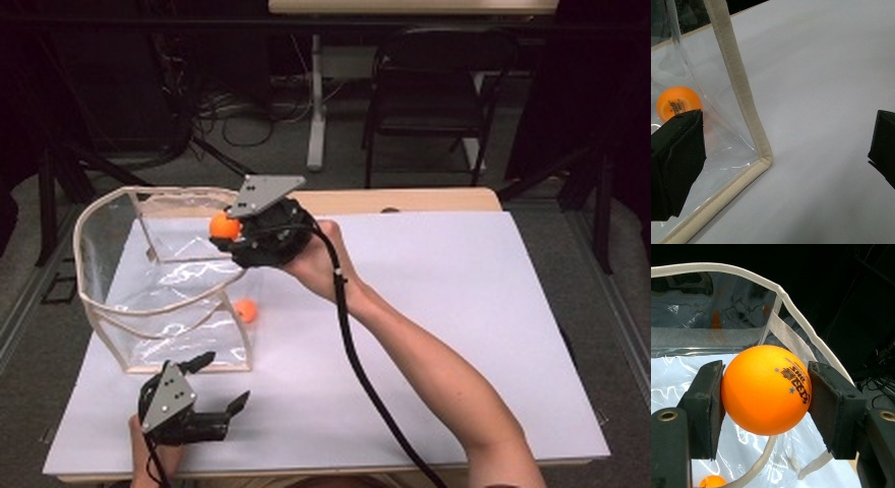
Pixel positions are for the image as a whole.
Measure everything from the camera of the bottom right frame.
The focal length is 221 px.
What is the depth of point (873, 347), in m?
1.446
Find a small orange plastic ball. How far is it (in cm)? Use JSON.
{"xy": [766, 391], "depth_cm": 8.4}
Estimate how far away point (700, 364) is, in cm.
43.3
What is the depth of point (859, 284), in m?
1.221
